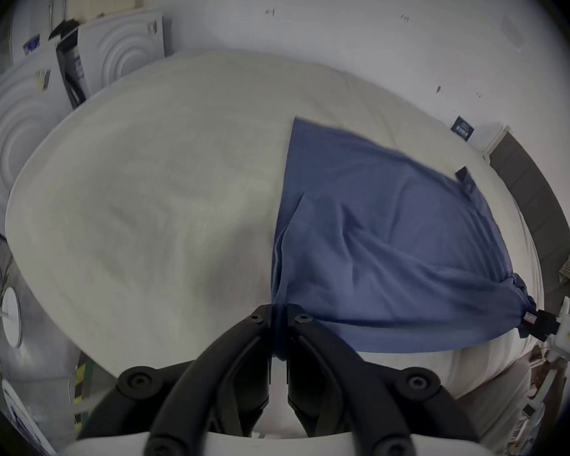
Seen from the camera, the surface at column 352, row 72 lies at a depth of 28.9 inches.
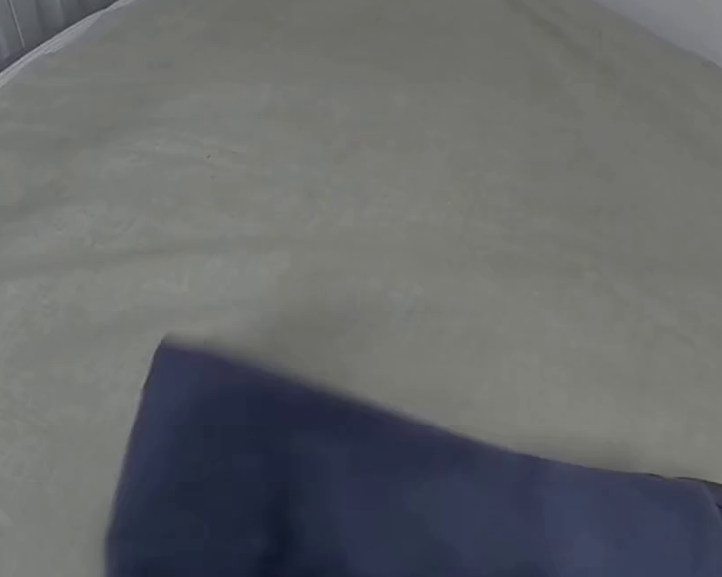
Seen from the camera, the surface at column 560, row 381 lies at a depth of 10.9 inches.
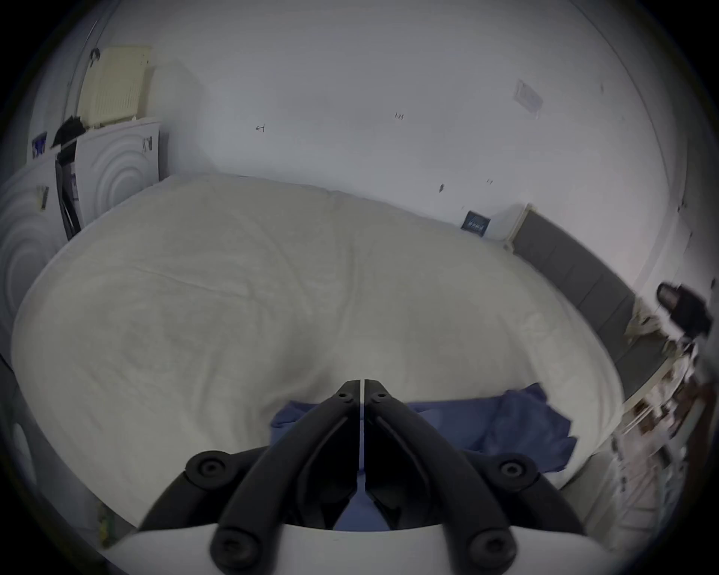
Seen from the camera, the surface at column 429, row 316 lies at a depth of 16.6 inches.
